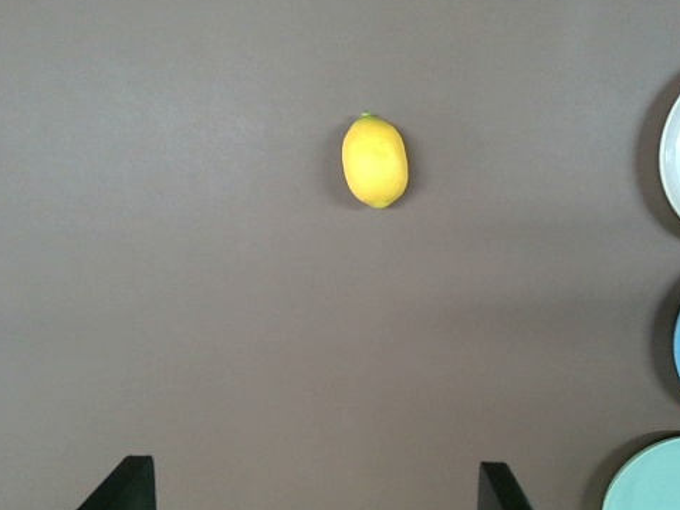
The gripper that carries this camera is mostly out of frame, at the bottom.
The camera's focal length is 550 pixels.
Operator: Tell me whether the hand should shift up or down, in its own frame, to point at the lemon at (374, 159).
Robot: Up
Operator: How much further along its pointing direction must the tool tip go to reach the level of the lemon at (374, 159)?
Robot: Approximately 362 mm
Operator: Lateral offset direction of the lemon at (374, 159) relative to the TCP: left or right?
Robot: Right
